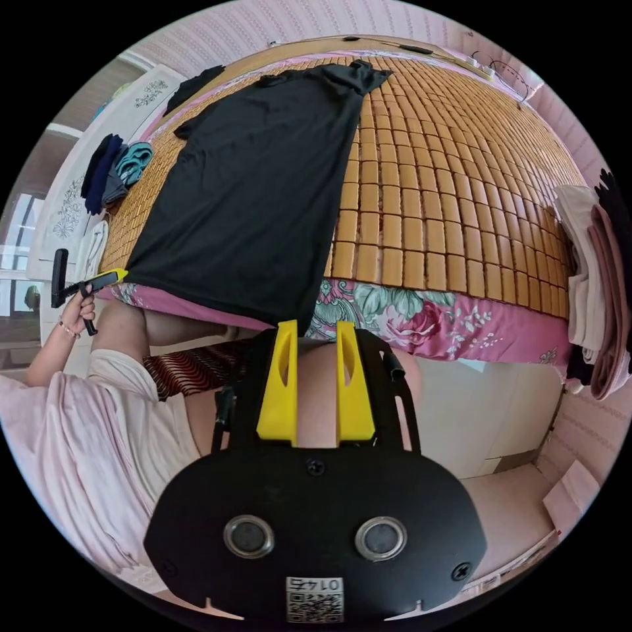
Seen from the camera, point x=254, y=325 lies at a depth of 10.3 inches.
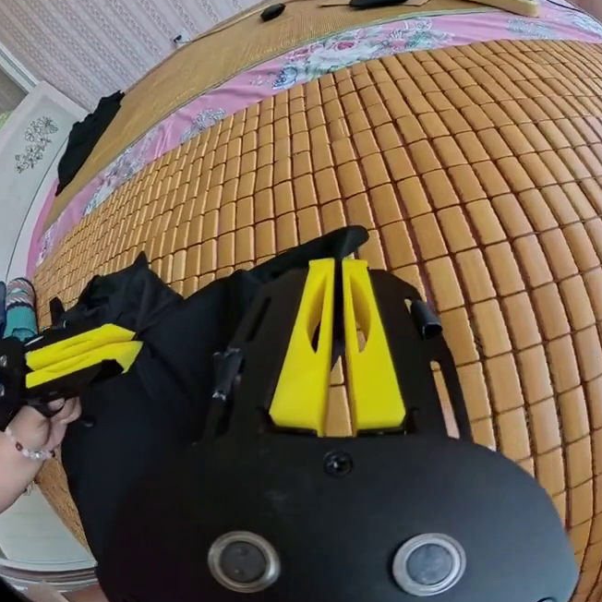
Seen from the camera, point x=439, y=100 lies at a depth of 8.0 inches.
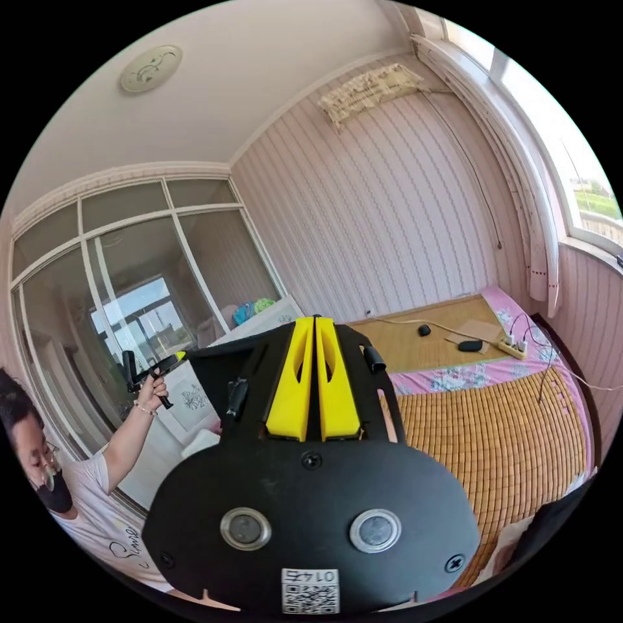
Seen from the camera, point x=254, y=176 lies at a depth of 73.1 inches.
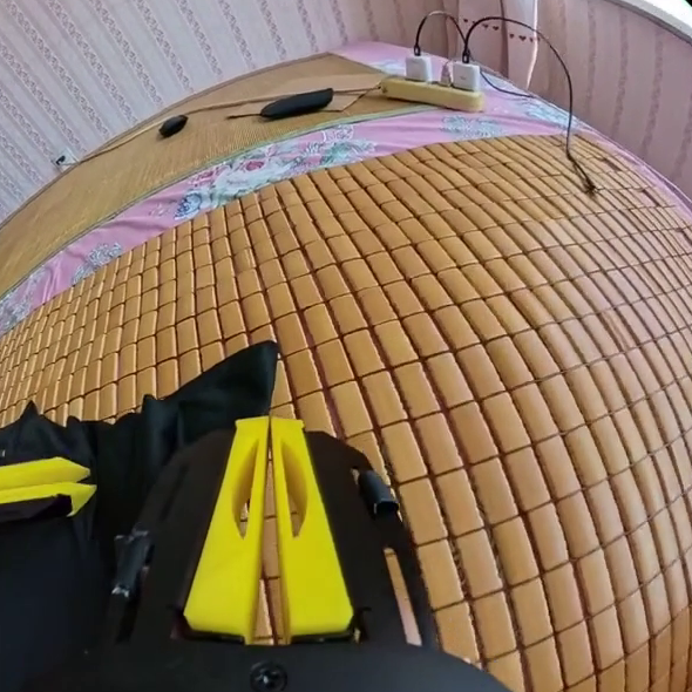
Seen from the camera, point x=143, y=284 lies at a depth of 14.3 inches.
